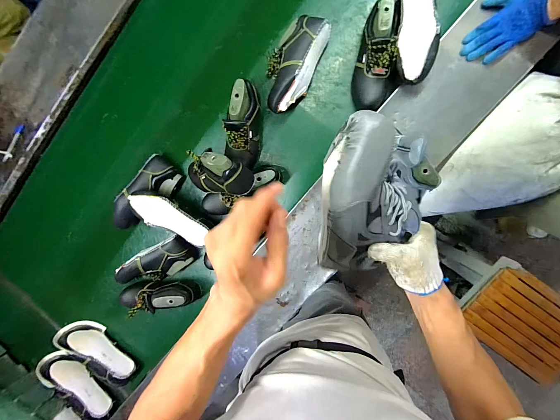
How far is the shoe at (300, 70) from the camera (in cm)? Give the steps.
Edges: (315, 16), (273, 112)
Real size parallel to the image plane ≈ 29.7 cm
Apparent size = √((315 - 273)² + (112 - 16)²) = 105 px
Focal length ≈ 260 px
Depth = focal length · real size / apparent size = 260 · 29.7 / 105 = 73.5 cm
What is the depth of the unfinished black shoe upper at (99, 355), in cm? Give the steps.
Edges: (62, 327), (134, 372)
Real size parallel to the image plane ≈ 30.9 cm
Apparent size = √((134 - 62)² + (372 - 327)²) = 85 px
Depth = focal length · real size / apparent size = 260 · 30.9 / 85 = 94.5 cm
